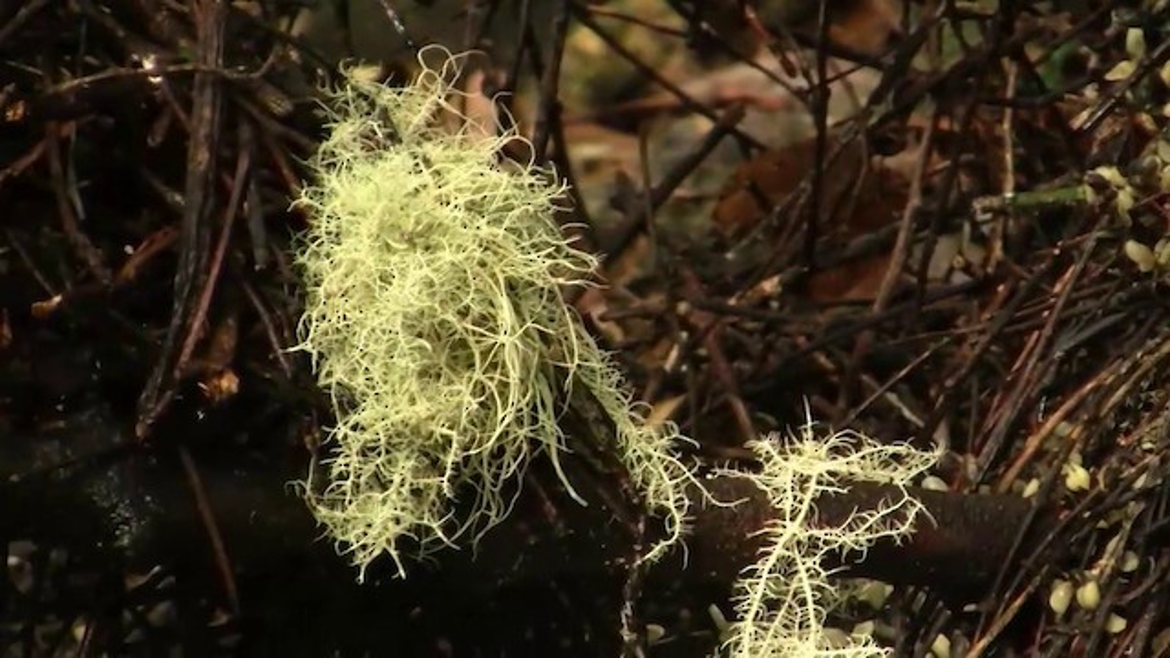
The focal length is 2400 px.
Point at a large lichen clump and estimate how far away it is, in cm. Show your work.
Location: (443, 326)
Edge pixels: (392, 88), (487, 527)
Apparent size = sqrt((487 - 392)^2 + (527 - 88)^2) = 449 px
True size: about 9.0 cm
Distance = focal length * true size / apparent size = 2400 * 9.0 / 449 = 48.1 cm
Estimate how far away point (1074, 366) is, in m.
0.57
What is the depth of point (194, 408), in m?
0.48
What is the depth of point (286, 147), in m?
0.50
